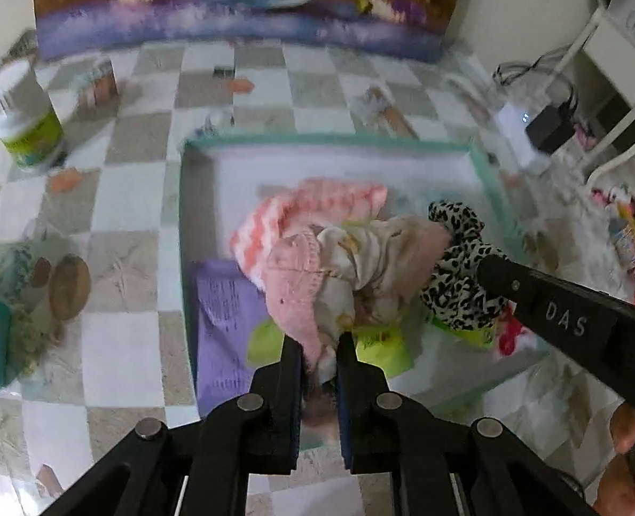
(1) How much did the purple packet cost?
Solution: Can't tell from the photo.
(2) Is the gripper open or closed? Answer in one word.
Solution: Closed
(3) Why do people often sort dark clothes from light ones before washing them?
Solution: Dye from dark clothes can run and stain the lighter ones.
(4) Give the depth of the point at (151,315) relative to the camera. [mm] Reply in plain English.
Solution: The photo places the point at (151,315) at a depth of 205 millimeters.
(5) Tell me: the green-rimmed tray at pixel (315,147) or the coral striped cloth at pixel (315,203), which is nearer the camera? Reply in plain English.
Solution: From the camera's viewpoint, the closer of the green-rimmed tray at pixel (315,147) and the coral striped cloth at pixel (315,203) is the coral striped cloth.
(6) What's the as-the-crow-flies distance from the spot at pixel (224,315) to the green-rimmed tray at pixel (315,147) (mm)? Reply in plain English.
Solution: The spot at pixel (224,315) and the green-rimmed tray at pixel (315,147) sit about 165 millimeters from each other.
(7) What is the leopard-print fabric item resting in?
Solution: The leopard-print fabric item is in the white tray with a green rim.
